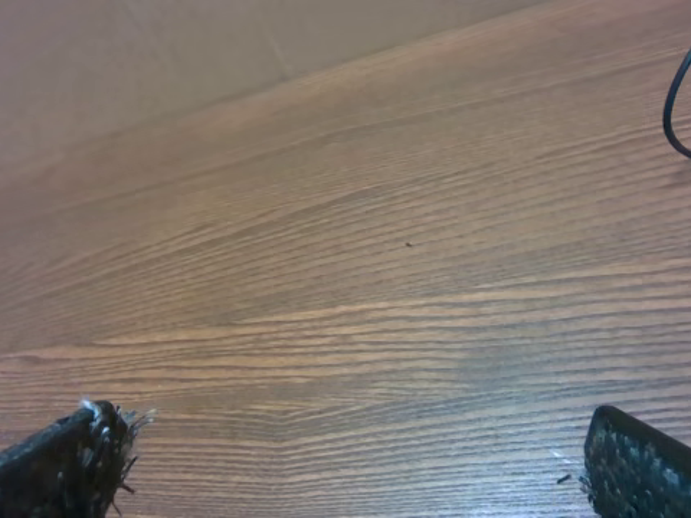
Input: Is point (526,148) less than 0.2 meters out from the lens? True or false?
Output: False.
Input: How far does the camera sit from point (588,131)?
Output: The depth of point (588,131) is 35 centimeters.
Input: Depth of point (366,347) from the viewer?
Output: From where the picture was taken, point (366,347) is about 29 centimeters away.
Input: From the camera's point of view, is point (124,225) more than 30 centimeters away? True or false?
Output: True.
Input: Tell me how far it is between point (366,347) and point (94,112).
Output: distance from point (366,347) to point (94,112) is roughly 60 centimeters
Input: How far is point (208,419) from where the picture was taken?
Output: From the lens, point (208,419) is about 30 centimeters away.
